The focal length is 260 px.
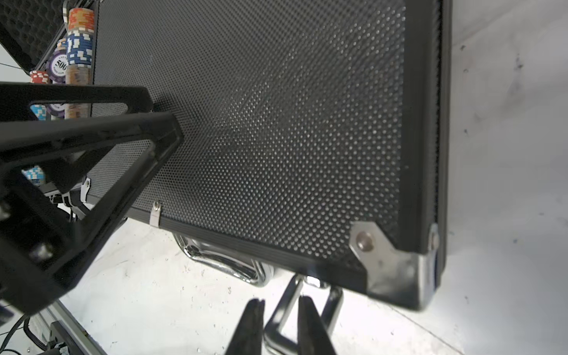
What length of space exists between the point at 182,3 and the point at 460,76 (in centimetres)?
15.9

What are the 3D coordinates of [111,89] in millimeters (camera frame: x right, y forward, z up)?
(-103, 152, 49)

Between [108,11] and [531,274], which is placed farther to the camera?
[108,11]

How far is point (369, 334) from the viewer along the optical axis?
145 mm

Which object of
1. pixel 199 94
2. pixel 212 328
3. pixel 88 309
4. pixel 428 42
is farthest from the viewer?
pixel 88 309

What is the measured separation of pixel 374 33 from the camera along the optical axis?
3.44 inches

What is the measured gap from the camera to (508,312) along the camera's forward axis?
0.364 feet

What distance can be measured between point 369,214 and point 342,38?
60mm

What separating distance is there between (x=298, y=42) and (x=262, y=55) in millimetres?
21

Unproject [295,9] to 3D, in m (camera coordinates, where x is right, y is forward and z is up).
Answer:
(0.005, 0.106, 0.066)

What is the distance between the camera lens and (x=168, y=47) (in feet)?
0.531

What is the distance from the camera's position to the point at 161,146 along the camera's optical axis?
12.9cm

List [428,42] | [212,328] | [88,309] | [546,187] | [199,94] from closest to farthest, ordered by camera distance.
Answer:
[428,42] → [546,187] → [199,94] → [212,328] → [88,309]

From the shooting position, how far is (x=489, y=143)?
11.5 centimetres

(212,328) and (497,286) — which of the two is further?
(212,328)

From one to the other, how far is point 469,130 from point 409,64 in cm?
6.0

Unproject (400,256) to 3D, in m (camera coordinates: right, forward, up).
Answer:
(0.034, 0.077, -0.021)

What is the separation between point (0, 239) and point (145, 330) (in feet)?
0.800

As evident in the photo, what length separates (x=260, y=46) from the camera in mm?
119

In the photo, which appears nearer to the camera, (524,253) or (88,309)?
(524,253)

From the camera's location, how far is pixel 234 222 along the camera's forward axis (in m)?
0.122

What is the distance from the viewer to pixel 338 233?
9.0 cm

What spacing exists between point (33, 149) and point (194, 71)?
0.081 metres
